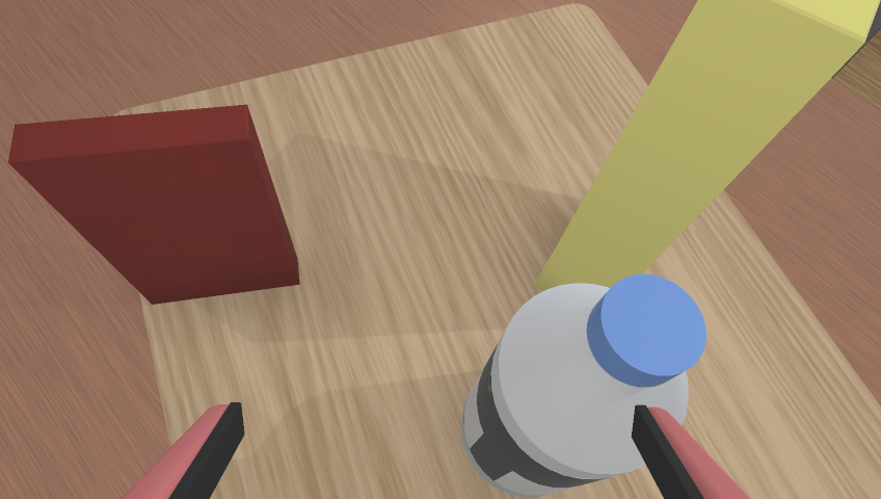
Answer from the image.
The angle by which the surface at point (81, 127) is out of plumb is 90°.
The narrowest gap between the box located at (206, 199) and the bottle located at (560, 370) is 0.118 meters.
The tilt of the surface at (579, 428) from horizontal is 58°.
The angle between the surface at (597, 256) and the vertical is 0°.
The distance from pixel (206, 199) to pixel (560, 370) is 0.164 meters.
